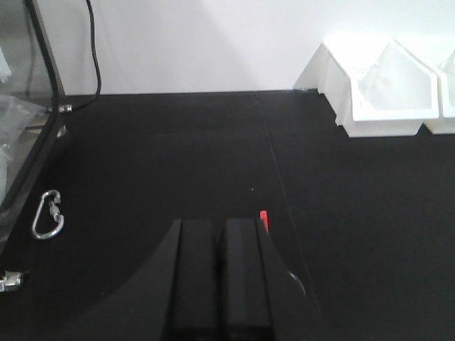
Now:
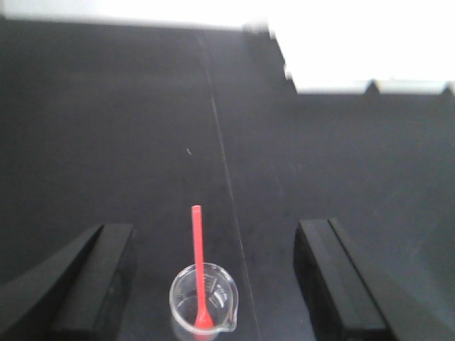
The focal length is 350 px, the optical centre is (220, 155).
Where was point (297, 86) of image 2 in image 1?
[348, 130]
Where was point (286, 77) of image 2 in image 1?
[337, 123]
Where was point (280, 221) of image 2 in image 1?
[343, 247]
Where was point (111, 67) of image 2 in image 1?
[183, 127]
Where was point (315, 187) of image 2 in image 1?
[375, 217]
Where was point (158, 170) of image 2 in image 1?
[225, 205]
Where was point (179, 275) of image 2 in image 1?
hidden
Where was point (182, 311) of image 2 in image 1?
hidden
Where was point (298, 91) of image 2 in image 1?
[349, 136]
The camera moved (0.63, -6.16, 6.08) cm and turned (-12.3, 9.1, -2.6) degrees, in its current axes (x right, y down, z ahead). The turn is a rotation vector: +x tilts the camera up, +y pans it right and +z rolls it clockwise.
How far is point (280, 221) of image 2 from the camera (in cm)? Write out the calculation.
Match in image 1: (343, 247)
Lens distortion: small
Without the rotation = (343, 247) rotated by (12.3, -9.1, 2.6) degrees = (278, 171)
Shift in y = 171 − 221 = -50 px
Pixels from centre = 171 − 155 = 16 px
Depth = (focal length × move down − pixels from centre × move ahead) ÷ shift = (350 × (-6.16) − 16 × 6.08) ÷ (-50) = (-2156 − 97.28) ÷ (-50) = -2253.28 ÷ (-50) = 45.1 cm
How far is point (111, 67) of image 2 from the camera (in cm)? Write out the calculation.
Match in image 1: (183, 127)
Lens distortion: small
Without the rotation = (183, 127) rotated by (12.3, -9.1, 2.6) degrees = (125, 43)
Shift in y = 43 − 67 = -24 px
Pixels from centre = 43 − 155 = -112 px
Depth = (focal length × move down − pixels from centre × move ahead) ÷ shift = (350 × (-6.16) − (-112) × 6.08) ÷ (-24) = (-2156 − (-680.96)) ÷ (-24) = -1475.04 ÷ (-24) = 61.5 cm
